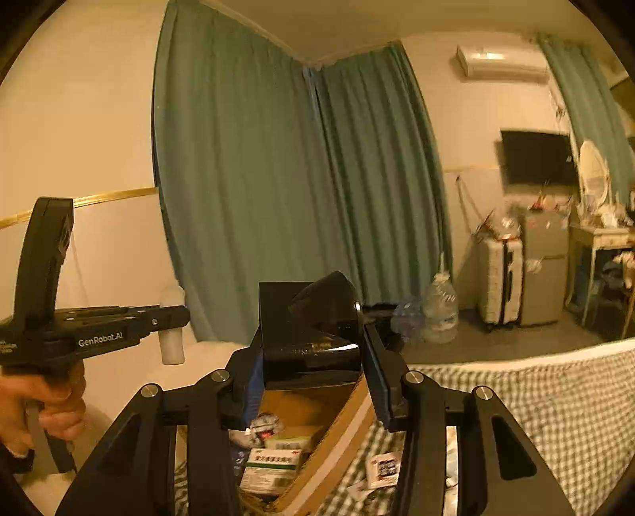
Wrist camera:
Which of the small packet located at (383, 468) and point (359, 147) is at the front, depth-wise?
I'd say the small packet located at (383, 468).
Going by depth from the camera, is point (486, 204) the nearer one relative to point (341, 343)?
no
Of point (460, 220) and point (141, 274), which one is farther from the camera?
Point (460, 220) is farther.
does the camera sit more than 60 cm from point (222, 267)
yes
